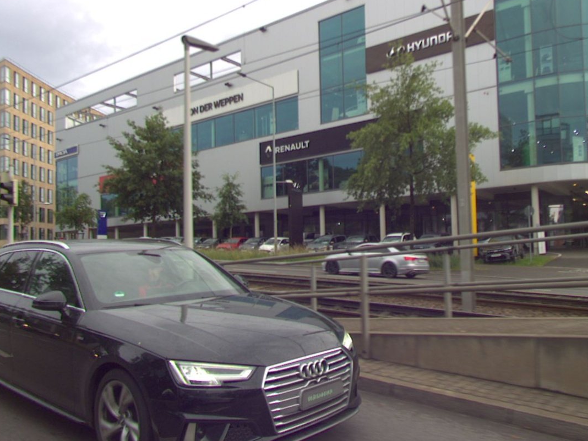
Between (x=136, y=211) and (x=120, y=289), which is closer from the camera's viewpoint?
(x=120, y=289)

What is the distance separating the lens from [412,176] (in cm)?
2638

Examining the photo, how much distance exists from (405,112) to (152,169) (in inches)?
862

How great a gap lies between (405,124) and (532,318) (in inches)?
825

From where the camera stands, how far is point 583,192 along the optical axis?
44581 mm

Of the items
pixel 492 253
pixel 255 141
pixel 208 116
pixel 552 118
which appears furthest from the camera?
pixel 208 116

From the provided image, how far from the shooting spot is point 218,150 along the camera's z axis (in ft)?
179

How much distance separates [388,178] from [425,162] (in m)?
3.64

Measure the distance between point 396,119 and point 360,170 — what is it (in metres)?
3.33

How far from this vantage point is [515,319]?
927 cm

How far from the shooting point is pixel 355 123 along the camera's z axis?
144ft

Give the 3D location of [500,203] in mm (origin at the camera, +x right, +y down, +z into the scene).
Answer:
(17271, -1409, 45012)

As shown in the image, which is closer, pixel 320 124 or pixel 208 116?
pixel 320 124

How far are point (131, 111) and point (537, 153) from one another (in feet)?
154

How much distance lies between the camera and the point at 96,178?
70206 millimetres

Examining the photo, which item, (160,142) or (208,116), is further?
(208,116)

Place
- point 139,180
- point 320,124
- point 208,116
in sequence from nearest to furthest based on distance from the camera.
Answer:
1. point 139,180
2. point 320,124
3. point 208,116

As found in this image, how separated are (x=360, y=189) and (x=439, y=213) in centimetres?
3151

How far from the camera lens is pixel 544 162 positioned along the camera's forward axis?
1338 inches

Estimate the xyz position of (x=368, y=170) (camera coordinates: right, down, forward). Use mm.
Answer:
(3578, -2339, 26255)

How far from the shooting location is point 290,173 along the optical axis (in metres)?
59.2

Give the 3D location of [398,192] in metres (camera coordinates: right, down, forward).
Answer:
(5.70, -1.47, 29.56)

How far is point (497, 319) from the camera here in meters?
9.48
